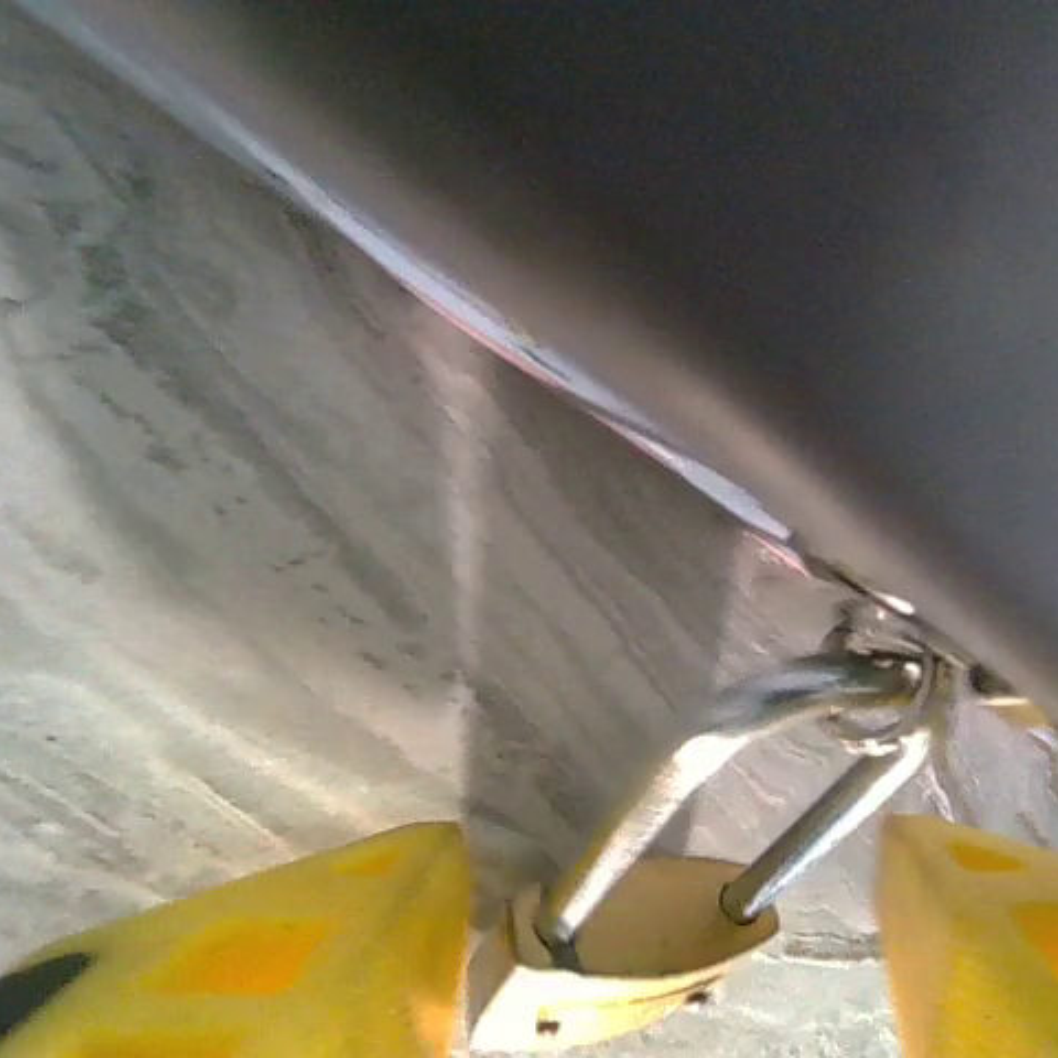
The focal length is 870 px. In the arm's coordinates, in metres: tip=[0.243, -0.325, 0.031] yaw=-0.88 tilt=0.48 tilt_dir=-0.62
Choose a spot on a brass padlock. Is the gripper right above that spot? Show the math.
Brass padlock: at (594, 953)
Going straight down, the gripper lands at: (611, 777)
Error right in the picture ≈ -0.010 m
Error up in the picture ≈ -0.007 m
Picture right, in the arm's axes = (cos(yaw), sin(yaw)) = (cos(-0.88), sin(-0.88)) = (0.637, -0.771)
Picture up, in the arm's axes = (-sin(yaw), cos(yaw)) = (0.771, 0.637)
Move = error right × picture right + error up × picture up = -0.010 × (0.637, -0.771) + (-0.007) × (0.771, 0.637) = (-0.012, 0.003) m
Goal = tip + move = (0.243, -0.325) + (-0.012, 0.003) = (0.231, -0.322) m
Distance to move = √((-0.012)² + 0.003²) = 0.012 m
Lined up (within 0.02 m)? 0.012 < 0.02, so yes
